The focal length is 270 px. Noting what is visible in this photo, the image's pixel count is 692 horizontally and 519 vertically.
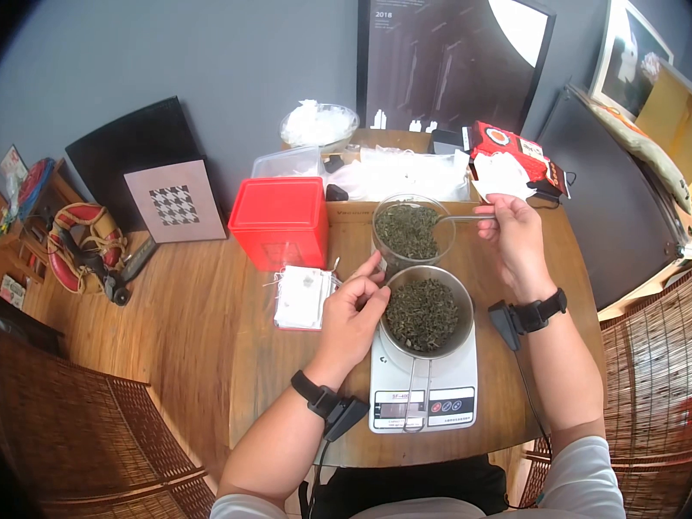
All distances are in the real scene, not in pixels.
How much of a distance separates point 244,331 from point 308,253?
0.160m

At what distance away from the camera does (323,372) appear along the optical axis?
0.954ft

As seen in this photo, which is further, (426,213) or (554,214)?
(554,214)

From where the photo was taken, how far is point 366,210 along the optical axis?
433 mm

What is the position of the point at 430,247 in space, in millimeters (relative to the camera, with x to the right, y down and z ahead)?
(140, -21, 429)

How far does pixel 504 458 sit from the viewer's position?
0.734 metres

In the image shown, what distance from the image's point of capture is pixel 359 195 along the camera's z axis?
0.440 m

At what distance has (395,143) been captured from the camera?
1.889ft

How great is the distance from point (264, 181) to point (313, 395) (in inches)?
11.56

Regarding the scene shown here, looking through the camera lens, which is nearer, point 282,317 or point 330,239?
point 282,317

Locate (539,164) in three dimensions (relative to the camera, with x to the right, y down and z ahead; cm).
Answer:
(39.1, -19.4, 41.2)

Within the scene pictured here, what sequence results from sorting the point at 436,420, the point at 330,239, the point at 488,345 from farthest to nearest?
1. the point at 330,239
2. the point at 488,345
3. the point at 436,420

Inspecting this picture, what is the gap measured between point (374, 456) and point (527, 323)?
0.873ft

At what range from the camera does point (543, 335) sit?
24.7cm

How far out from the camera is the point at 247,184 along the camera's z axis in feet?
1.193

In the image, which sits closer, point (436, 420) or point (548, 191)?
point (436, 420)

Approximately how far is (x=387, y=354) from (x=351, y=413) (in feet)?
0.308

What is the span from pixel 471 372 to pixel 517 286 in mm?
141

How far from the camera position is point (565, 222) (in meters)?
0.464

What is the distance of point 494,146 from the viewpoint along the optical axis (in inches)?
16.85

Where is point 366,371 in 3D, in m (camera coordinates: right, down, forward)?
(0.028, 0.161, 0.359)

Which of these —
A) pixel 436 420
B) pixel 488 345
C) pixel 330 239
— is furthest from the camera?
pixel 330 239

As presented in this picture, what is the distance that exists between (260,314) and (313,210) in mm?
182
